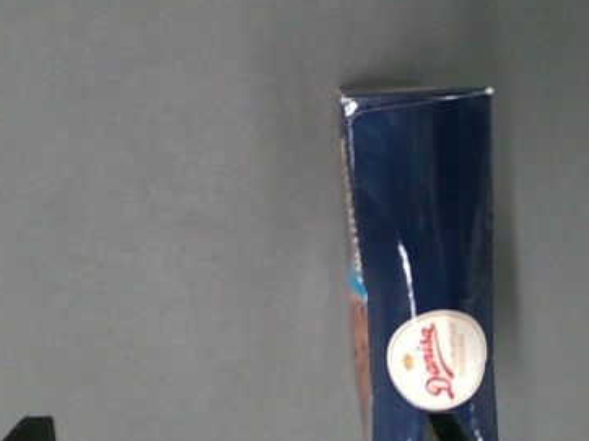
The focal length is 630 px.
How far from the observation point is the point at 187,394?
0.324m

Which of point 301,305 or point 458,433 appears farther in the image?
point 301,305

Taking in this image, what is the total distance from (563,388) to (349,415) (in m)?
0.107

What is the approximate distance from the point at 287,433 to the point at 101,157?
0.168 m

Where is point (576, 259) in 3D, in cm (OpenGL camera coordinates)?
(13.4, -1.8, -30.2)

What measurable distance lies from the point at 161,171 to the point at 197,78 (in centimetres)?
4.7

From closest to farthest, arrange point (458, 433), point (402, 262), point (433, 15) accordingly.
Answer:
point (458, 433)
point (402, 262)
point (433, 15)

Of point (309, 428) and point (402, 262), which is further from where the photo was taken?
point (309, 428)

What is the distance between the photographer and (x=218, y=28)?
0.928 feet

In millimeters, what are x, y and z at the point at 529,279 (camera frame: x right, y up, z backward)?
(112, -28, -304)

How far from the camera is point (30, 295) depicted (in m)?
0.316

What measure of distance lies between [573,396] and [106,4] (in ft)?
0.960

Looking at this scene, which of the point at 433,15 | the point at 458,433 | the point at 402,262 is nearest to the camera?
the point at 458,433

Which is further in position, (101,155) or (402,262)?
(101,155)

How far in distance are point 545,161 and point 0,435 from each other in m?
0.310

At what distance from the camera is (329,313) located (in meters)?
0.312

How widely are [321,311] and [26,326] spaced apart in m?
0.151

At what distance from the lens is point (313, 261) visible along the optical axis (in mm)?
306

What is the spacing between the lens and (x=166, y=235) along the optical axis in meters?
0.306

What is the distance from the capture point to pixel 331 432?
32.5cm

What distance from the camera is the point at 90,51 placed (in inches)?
11.34

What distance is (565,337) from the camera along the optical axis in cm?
31.0

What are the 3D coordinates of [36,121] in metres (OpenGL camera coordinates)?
(-0.123, 0.047, -0.296)
